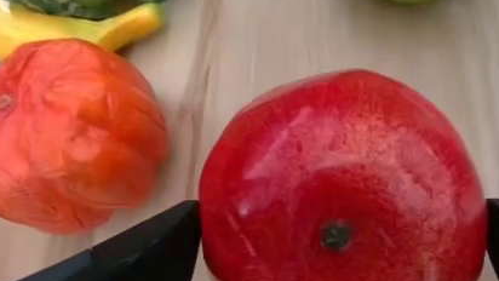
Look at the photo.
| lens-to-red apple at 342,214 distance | 8 centimeters. |
